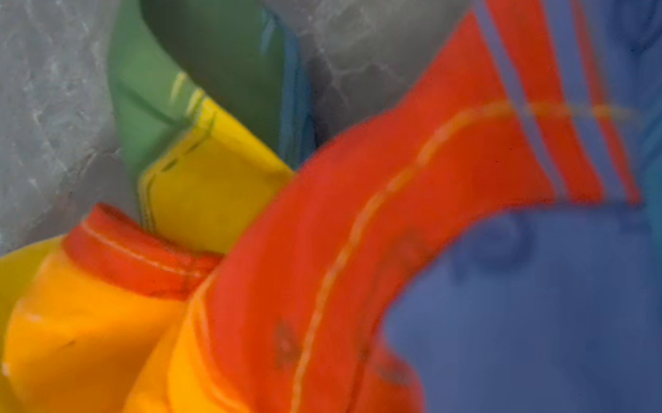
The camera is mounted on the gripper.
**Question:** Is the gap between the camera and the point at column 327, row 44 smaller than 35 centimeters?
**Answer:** yes

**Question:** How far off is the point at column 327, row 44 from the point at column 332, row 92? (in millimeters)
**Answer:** 10

